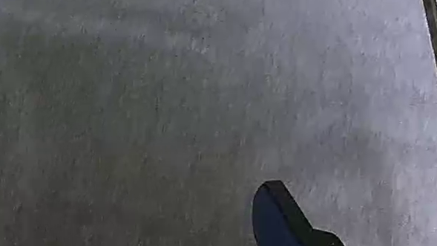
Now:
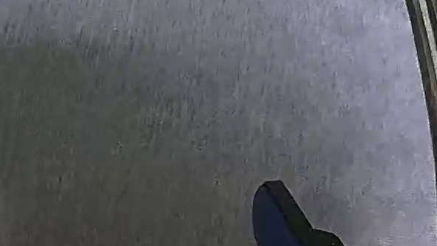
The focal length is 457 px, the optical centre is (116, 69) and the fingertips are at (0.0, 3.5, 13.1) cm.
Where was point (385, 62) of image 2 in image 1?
[397, 19]
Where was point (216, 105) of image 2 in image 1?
[241, 38]
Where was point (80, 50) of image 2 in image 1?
out of view
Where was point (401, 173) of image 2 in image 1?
[414, 122]
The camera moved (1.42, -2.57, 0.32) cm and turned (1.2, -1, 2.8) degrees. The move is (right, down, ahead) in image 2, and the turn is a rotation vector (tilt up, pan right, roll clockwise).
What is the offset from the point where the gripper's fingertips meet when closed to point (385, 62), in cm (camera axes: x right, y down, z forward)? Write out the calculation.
In image 1: (397, 19)
Lens distortion: too large to triangulate
Estimated depth: about 19.9 cm
Right of the camera: about 13.4 cm
Down from the camera: about -0.4 cm
Offset = (right, down, depth) - fingertips = (13.4, -0.4, 19.9) - (0.0, 3.5, 13.1) = (13.4, -3.9, 6.8) cm
Between the fingers? no
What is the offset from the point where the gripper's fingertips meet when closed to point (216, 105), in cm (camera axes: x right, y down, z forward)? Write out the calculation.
In image 1: (241, 38)
Lens distortion: small
With the camera's turn undone = (241, 38) rotated by (-1.2, 1, -2.8) degrees = (248, 41)
Shift in y = 41 - 105 = -64 px
Pixels from centre = 41 - 69 = -28 px
Depth = (focal length * move down - pixels from centre * move ahead) / shift = (457 * (-2.57) - (-28) * 0.32) / (-64) = (-1174.49 - (-8.96)) / (-64) = -1165.53 / (-64) = 18.2 cm
Right of the camera = (x - centre x) * depth / focal length = (216 - 116) * 18.2 / 457 = 4.0 cm
Down from the camera = (y - centre y) * depth / focal length = (105 - 69) * 18.2 / 457 = 1.4 cm
Offset = (right, down, depth) - fingertips = (4.0, 1.4, 18.2) - (0.0, 3.5, 13.1) = (4.0, -2.1, 5.1) cm
Between the fingers? no
